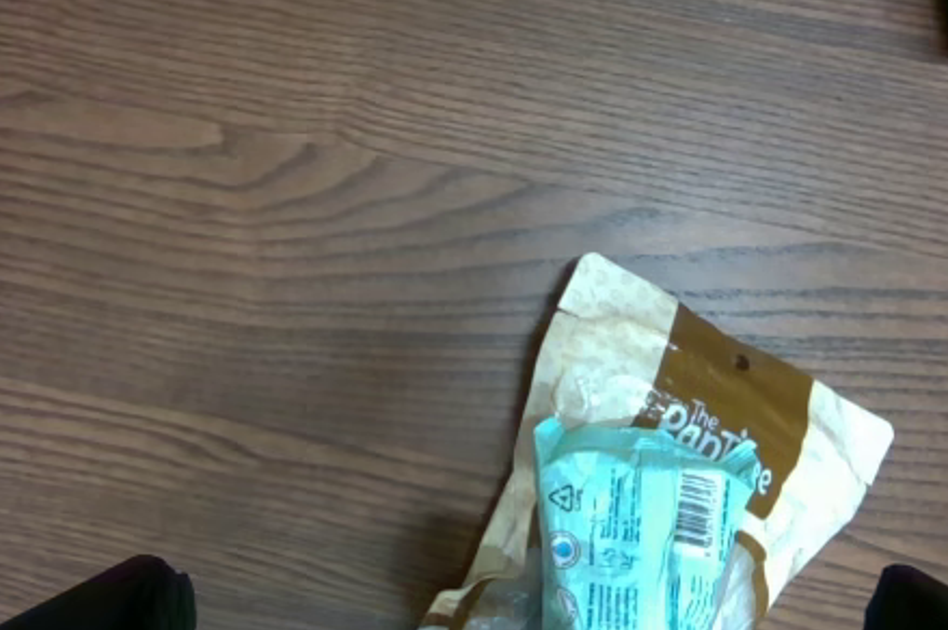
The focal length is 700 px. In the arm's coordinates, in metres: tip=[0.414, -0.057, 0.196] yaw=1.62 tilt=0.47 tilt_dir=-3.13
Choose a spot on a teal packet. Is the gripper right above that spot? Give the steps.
Teal packet: pixel (640, 501)
Spot straight below the gripper: (502, 438)
Gap right in the image: about 0.048 m
Gap up in the image: about -0.015 m
Image right, in the arm's axes = (cos(yaw), sin(yaw)) = (cos(1.62), sin(1.62)) = (-0.049, 0.999)
Image up, in the arm's axes = (-sin(yaw), cos(yaw)) = (-0.999, -0.049)
Move = gap right * image right + gap up * image up = 0.048 * (-0.049, 0.999) + (-0.015) * (-0.999, -0.049) = (0.013, 0.049) m
Target = tip + move = (0.414, -0.057) + (0.013, 0.049) = (0.427, -0.008) m
Distance to move = sqrt(0.013^2 + 0.049^2) = 0.051 m
Lined up (within 0.02 m)? 0.051 >= 0.02, so no
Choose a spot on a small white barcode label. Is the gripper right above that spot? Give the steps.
Small white barcode label: pixel (698, 501)
Spot straight below the gripper: (502, 438)
Gap right in the image: about 0.068 m
Gap up in the image: about -0.014 m
Image right, in the arm's axes = (cos(yaw), sin(yaw)) = (cos(1.62), sin(1.62)) = (-0.049, 0.999)
Image up, in the arm's axes = (-sin(yaw), cos(yaw)) = (-0.999, -0.049)
Move = gap right * image right + gap up * image up = 0.068 * (-0.049, 0.999) + (-0.014) * (-0.999, -0.049) = (0.011, 0.069) m
Target = tip + move = (0.414, -0.057) + (0.011, 0.069) = (0.425, 0.012) m
Distance to move = sqrt(0.011^2 + 0.069^2) = 0.070 m
Lined up (within 0.02 m)? 0.070 >= 0.02, so no
